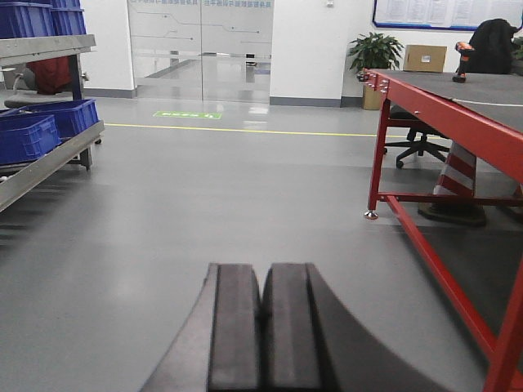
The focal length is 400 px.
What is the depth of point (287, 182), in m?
2.78
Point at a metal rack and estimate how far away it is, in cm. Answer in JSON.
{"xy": [17, 51], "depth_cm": 170.7}
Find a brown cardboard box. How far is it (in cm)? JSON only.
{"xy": [422, 57], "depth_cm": 243.6}
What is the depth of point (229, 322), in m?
0.09
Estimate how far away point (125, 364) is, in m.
1.27
